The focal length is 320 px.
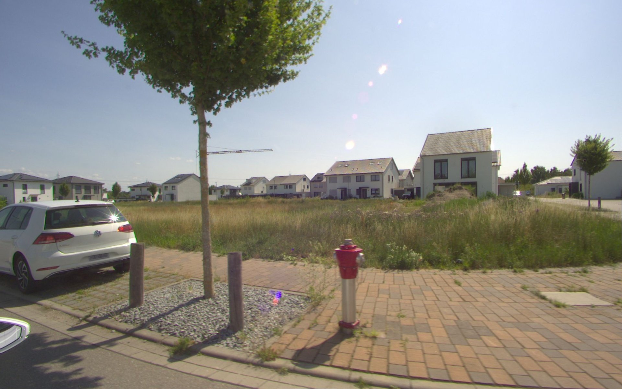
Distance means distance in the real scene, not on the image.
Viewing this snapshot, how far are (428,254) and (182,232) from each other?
24.1 ft

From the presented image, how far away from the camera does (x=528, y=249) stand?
257 inches

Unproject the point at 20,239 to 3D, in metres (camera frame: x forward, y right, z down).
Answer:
(5.31, -4.85, 0.62)

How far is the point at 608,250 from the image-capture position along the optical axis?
6469 millimetres

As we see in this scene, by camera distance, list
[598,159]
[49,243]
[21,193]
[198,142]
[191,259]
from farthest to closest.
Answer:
[21,193], [598,159], [191,259], [49,243], [198,142]

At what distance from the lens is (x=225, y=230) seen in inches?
373

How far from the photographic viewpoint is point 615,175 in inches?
2046

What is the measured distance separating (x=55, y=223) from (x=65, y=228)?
0.15 metres

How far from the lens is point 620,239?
6726 mm

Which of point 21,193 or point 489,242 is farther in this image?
point 21,193

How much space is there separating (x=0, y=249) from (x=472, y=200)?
101ft

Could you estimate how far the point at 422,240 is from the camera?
7.21 metres

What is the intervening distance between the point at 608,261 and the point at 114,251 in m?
9.40

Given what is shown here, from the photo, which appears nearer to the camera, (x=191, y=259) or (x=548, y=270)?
(x=548, y=270)

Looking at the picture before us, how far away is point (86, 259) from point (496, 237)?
828 cm

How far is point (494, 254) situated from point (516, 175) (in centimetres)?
7682

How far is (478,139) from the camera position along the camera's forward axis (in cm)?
4063

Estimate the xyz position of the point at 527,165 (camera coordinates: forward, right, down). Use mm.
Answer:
(57378, 38975, -6126)

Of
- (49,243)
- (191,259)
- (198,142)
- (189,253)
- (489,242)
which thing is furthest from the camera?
(189,253)

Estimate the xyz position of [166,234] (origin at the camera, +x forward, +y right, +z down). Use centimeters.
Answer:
(991, -451, 101)

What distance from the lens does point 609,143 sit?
929 inches

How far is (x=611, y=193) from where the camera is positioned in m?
52.2

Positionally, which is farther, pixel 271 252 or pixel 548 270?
pixel 271 252
